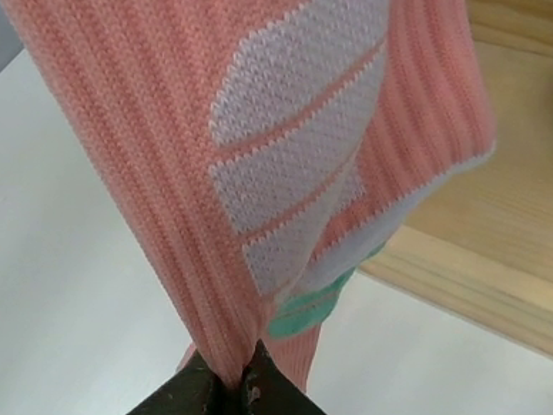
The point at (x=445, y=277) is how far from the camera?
~31.1 centimetres

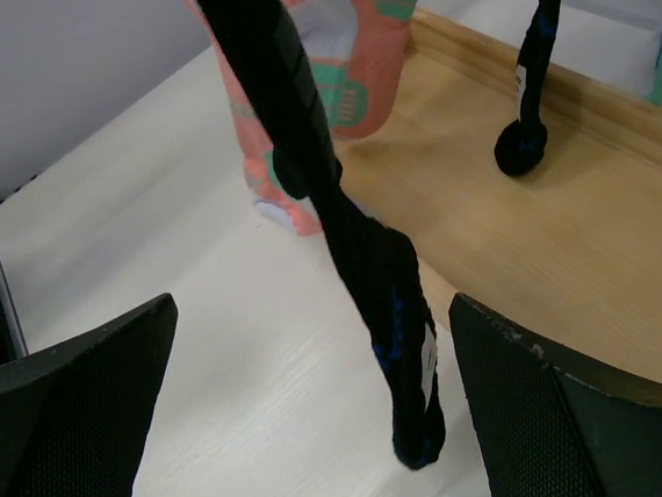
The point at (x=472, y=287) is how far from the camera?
~37.1 centimetres

